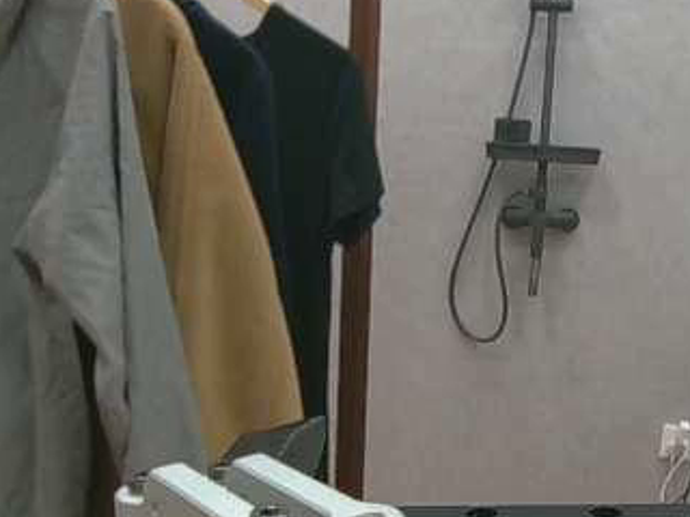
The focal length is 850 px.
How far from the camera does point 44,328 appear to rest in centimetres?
72.8

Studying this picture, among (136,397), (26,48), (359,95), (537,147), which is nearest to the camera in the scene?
(136,397)

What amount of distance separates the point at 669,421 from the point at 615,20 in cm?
102.6

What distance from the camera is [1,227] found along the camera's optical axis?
76.5cm

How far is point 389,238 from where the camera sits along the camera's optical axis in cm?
221.9

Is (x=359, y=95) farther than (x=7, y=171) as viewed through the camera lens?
Yes

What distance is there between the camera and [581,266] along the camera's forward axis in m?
2.10

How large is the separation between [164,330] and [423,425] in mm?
1658

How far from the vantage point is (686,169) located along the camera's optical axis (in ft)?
6.58

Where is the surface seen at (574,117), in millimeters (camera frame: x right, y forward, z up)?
(575, 2067, 355)

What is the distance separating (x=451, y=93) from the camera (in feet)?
7.03

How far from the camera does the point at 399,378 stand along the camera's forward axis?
2.26 m

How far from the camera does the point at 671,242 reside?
6.678ft

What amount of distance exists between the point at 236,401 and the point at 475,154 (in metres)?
1.48

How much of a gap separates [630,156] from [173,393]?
5.398 ft

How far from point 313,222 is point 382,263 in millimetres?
1187

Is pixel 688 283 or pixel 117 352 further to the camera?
pixel 688 283

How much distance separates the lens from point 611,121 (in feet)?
6.70

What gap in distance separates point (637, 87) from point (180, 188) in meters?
1.56

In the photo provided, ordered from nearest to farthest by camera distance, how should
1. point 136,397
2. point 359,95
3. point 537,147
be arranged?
1. point 136,397
2. point 359,95
3. point 537,147

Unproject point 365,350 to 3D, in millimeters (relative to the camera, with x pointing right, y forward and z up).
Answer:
(38, 1455, -155)

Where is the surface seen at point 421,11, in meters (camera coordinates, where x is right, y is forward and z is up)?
(0.196, 2.141, 0.628)
